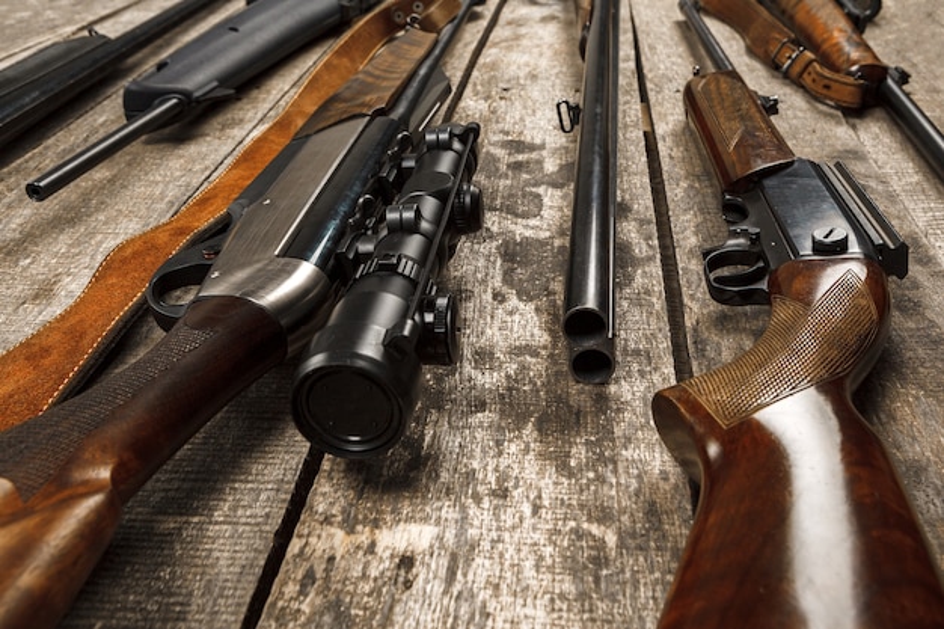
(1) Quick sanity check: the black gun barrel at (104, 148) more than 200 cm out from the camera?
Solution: no
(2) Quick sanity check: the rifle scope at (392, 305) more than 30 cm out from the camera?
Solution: yes
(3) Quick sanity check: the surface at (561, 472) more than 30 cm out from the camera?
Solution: yes
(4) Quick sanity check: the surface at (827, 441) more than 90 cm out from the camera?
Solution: no
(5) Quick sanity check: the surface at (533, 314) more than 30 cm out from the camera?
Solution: yes
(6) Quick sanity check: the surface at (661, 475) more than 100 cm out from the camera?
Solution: no
